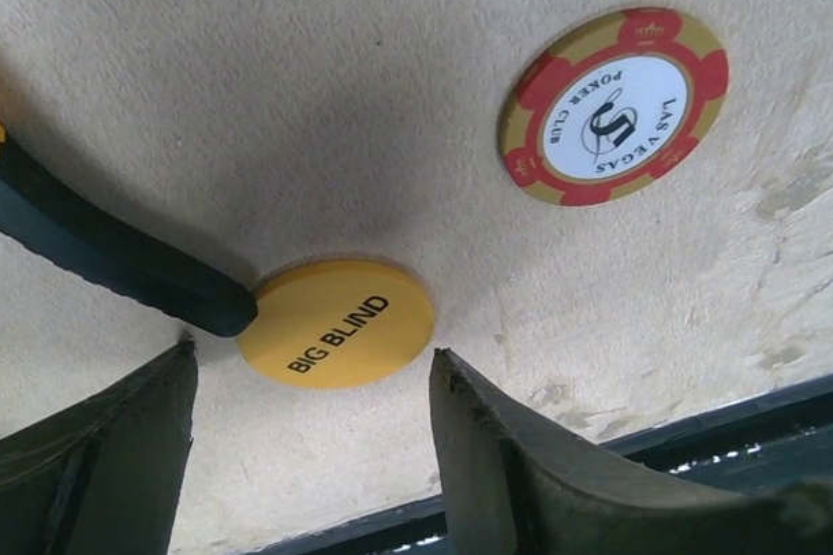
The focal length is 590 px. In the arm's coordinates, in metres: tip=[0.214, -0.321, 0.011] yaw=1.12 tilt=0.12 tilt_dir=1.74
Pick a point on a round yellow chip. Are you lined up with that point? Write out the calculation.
Round yellow chip: at (342, 327)
Going straight down, the gripper lands at: (313, 357)
Offset right in the image ≈ 0.007 m
Offset up in the image ≈ 0.010 m
Image right, in the arm's axes = (cos(yaw), sin(yaw)) = (cos(1.12), sin(1.12)) = (0.436, 0.900)
Image up, in the arm's axes = (-sin(yaw), cos(yaw)) = (-0.900, 0.436)
Move = offset right × image right + offset up × image up = 0.007 × (0.436, 0.900) + 0.010 × (-0.900, 0.436) = (-0.006, 0.011) m
New position = tip + move = (0.214, -0.321) + (-0.006, 0.011) = (0.208, -0.310) m
Length of the move = √((-0.006)² + 0.011²) = 0.013 m
Lined up (within 0.02 m)? 0.013 < 0.02, so yes
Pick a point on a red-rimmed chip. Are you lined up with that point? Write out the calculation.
Red-rimmed chip: at (619, 95)
Going straight down, the gripper lands at: (313, 357)
Offset right in the image ≈ 0.055 m
Offset up in the image ≈ 0.071 m
Image right, in the arm's axes = (cos(yaw), sin(yaw)) = (cos(1.12), sin(1.12)) = (0.436, 0.900)
Image up, in the arm's axes = (-sin(yaw), cos(yaw)) = (-0.900, 0.436)
Move = offset right × image right + offset up × image up = 0.055 × (0.436, 0.900) + 0.071 × (-0.900, 0.436) = (-0.040, 0.080) m
New position = tip + move = (0.214, -0.321) + (-0.040, 0.080) = (0.174, -0.241) m
Length of the move = √((-0.040)² + 0.080²) = 0.089 m
Lined up (within 0.02 m)? 0.089 ≥ 0.02, so no
